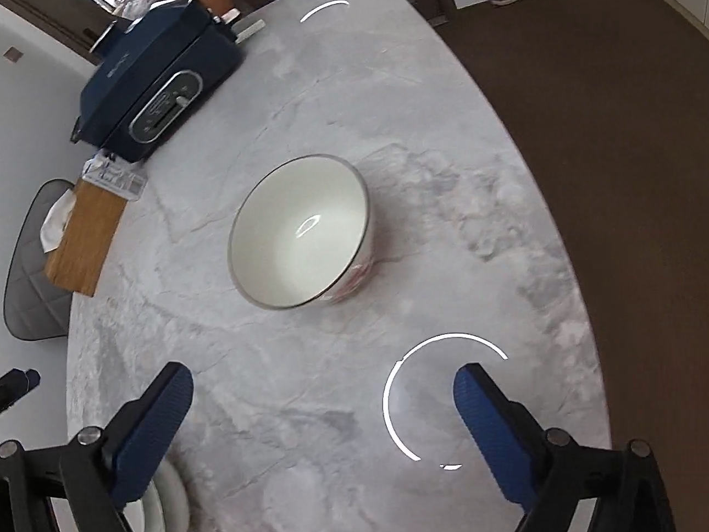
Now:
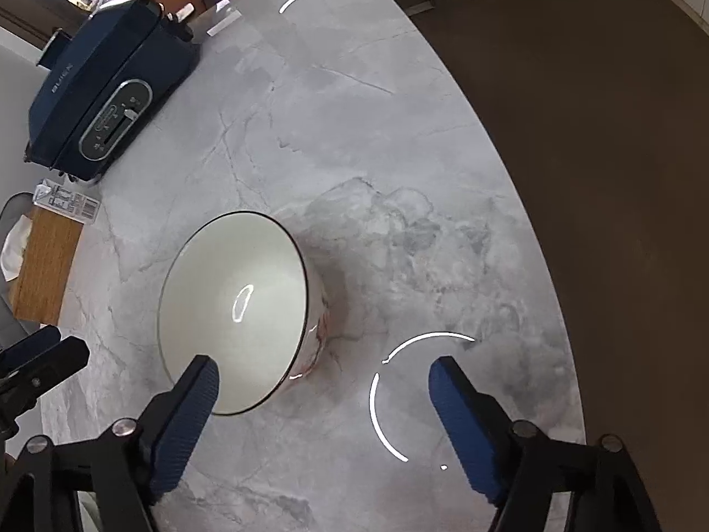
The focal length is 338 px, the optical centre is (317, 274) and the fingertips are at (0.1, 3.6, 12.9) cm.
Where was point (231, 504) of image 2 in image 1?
[275, 431]
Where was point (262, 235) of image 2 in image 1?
[329, 176]
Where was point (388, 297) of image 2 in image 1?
[422, 226]
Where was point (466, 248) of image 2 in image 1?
[481, 188]
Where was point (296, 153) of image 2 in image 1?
[341, 128]
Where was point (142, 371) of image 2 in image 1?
[191, 317]
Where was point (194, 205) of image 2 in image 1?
[248, 173]
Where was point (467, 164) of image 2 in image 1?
[479, 131]
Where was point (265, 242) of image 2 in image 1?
[329, 179]
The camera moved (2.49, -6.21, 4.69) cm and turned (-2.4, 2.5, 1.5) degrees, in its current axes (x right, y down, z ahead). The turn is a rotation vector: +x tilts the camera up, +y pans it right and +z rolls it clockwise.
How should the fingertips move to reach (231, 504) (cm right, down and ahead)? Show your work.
Same point in image 1: (275, 431)
Lens distortion: too large to triangulate
Depth ~ 21.7 cm
Right of the camera ~ -6.9 cm
Down from the camera ~ 18.3 cm
Offset = (right, down, depth) - fingertips = (-6.9, 18.3, 21.7) - (0.1, 3.6, 12.9) = (-7.0, 14.7, 8.8) cm
Between the fingers? no
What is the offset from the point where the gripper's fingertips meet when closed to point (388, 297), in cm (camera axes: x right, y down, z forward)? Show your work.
Same point in image 1: (422, 226)
Lens distortion: small
With the camera's turn undone = (422, 226) rotated by (2.4, -2.5, -1.5) degrees = (405, 210)
Disparity in y = 210 - 297 = -87 px
Pixels from centre = 210 - 274 = -64 px
Depth = (focal length * move down - pixels from centre * move ahead) / disparity = (338 * (-6.21) - (-64) * 4.69) / (-87) = (-2098.98 - (-300.16)) / (-87) = -1798.82 / (-87) = 20.7 cm
Right of the camera = (x - centre x) * depth / focal length = (388 - 317) * 20.7 / 338 = 4.3 cm
Down from the camera = (y - centre y) * depth / focal length = (297 - 274) * 20.7 / 338 = 1.4 cm
Offset = (right, down, depth) - fingertips = (4.3, 1.4, 20.7) - (0.1, 3.6, 12.9) = (4.2, -2.2, 7.8) cm
Between the fingers? no
